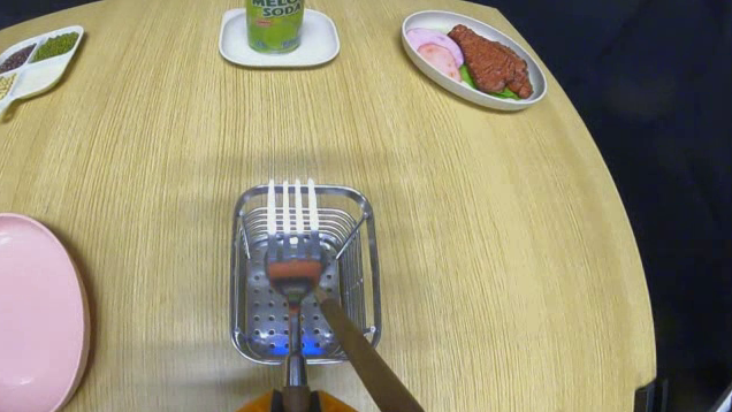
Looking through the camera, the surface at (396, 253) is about 299 millimeters away.
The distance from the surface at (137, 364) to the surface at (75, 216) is 159 millimeters.
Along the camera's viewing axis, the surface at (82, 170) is 280 millimeters out.
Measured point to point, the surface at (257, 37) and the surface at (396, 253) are 299 millimeters apart.
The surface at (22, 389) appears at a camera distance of 167 millimeters.
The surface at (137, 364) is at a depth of 214 millimeters.
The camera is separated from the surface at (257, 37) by 365 millimeters.
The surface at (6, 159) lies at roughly 265 millimeters from the camera.
